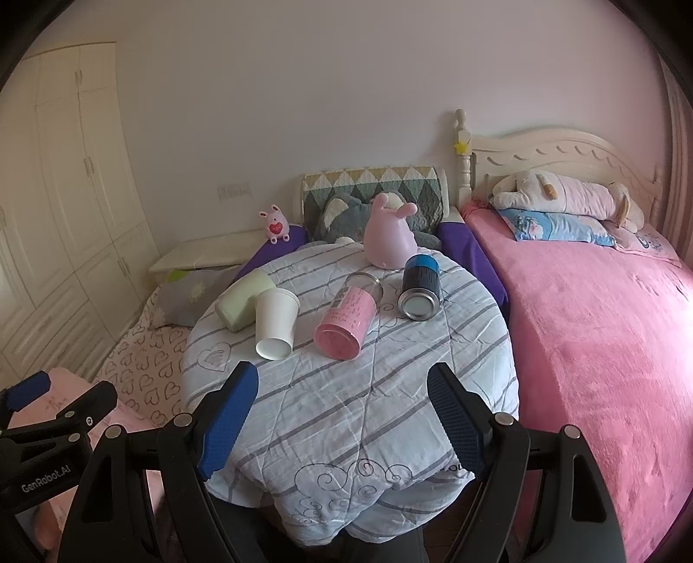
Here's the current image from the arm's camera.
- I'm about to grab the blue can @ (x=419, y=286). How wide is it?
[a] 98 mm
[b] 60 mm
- b
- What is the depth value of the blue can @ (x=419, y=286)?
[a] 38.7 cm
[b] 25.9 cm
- a
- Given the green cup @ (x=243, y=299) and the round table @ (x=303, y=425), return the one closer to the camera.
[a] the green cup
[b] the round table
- b
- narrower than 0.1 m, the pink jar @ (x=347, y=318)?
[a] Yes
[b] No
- a
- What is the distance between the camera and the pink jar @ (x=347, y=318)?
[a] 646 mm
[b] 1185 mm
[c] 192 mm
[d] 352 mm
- d
